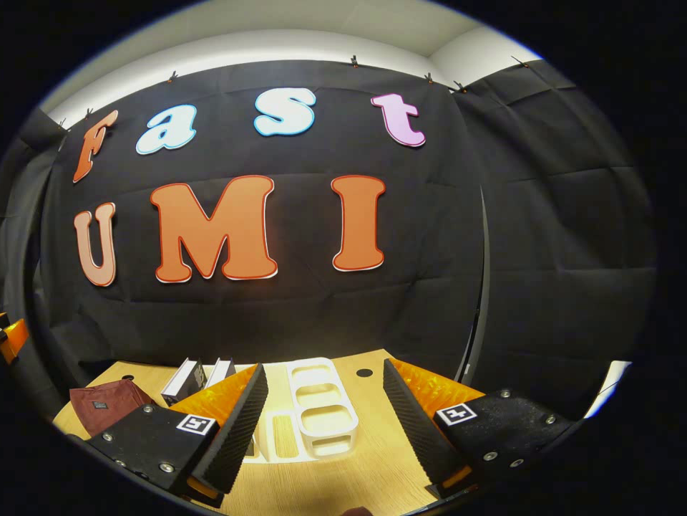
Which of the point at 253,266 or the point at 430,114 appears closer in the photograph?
the point at 253,266

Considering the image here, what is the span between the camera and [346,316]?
0.737 metres

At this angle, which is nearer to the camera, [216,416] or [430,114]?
[216,416]

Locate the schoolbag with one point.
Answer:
(101, 405)

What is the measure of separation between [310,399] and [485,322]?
2.585 ft

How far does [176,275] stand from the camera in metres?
0.522

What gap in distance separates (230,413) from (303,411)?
13.52 inches

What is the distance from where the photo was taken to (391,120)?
0.651 m

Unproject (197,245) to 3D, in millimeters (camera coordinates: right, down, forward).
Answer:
(-396, -42, 538)

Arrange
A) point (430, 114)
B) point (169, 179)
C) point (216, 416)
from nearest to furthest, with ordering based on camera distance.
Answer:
1. point (216, 416)
2. point (169, 179)
3. point (430, 114)

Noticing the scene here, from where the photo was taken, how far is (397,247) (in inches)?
28.95

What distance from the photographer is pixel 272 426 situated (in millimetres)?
380

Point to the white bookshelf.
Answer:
[320,419]

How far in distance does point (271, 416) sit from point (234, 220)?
0.600 meters

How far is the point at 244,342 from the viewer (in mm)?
642

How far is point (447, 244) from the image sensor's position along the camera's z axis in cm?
76.9

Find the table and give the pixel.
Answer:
(384,465)

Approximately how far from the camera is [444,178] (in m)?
0.732

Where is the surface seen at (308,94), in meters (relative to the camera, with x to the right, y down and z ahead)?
(-0.091, -0.623, 0.578)

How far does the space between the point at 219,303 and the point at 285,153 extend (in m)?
0.538
